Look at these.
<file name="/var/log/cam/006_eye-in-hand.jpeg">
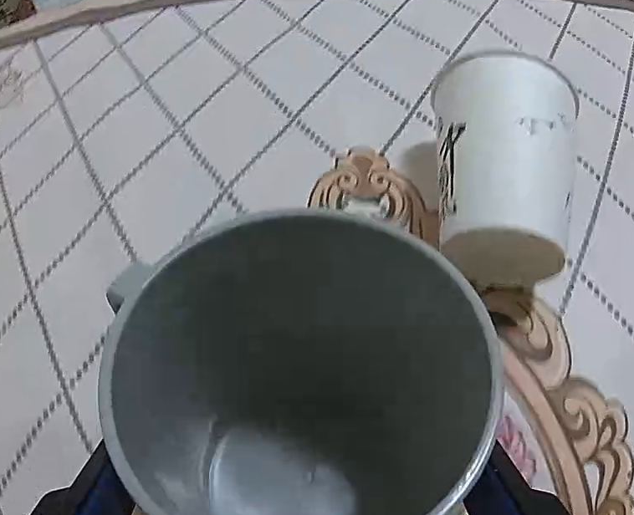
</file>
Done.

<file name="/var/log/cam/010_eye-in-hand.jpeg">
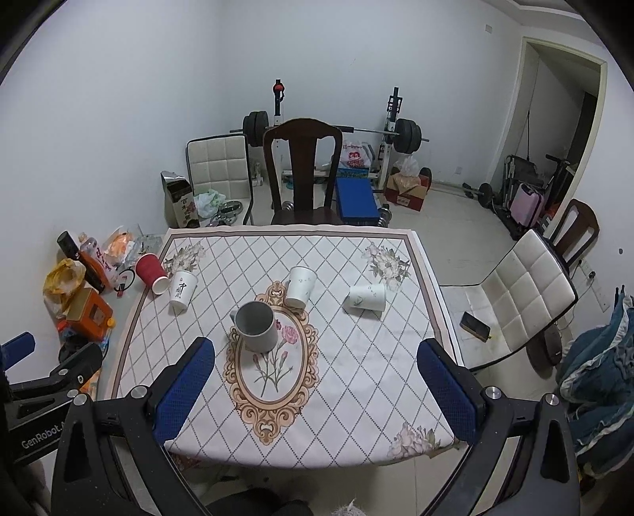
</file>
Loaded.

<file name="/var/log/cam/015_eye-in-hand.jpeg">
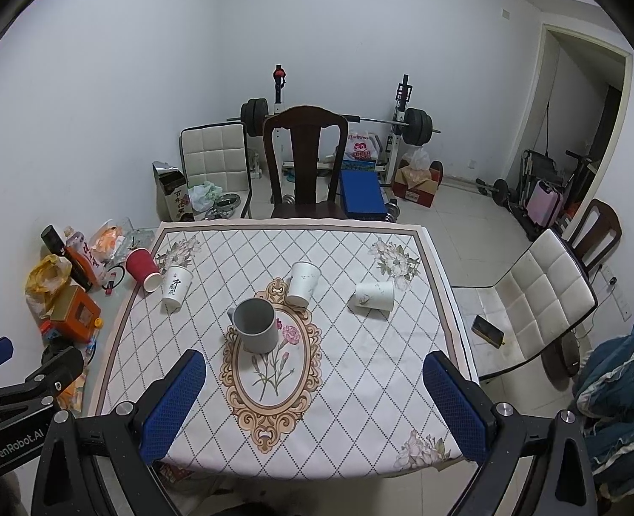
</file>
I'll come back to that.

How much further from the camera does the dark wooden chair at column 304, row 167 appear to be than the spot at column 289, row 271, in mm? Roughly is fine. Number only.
628

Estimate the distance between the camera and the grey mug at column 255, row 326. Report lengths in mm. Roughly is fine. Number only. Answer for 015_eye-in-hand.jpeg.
513

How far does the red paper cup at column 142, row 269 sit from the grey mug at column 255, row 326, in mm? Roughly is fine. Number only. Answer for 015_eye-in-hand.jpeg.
360

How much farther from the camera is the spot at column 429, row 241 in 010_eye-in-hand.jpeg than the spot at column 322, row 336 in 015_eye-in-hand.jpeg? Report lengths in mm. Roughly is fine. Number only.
1324

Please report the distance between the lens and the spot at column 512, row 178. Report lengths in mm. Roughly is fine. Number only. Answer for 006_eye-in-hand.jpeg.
184

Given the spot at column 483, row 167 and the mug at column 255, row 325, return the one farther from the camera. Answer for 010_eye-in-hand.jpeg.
spot at column 483, row 167

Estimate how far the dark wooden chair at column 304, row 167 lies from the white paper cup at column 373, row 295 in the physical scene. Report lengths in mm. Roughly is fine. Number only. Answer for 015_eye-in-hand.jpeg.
938

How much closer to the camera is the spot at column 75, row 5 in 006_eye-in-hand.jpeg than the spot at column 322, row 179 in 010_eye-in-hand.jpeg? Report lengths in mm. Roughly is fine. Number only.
1883

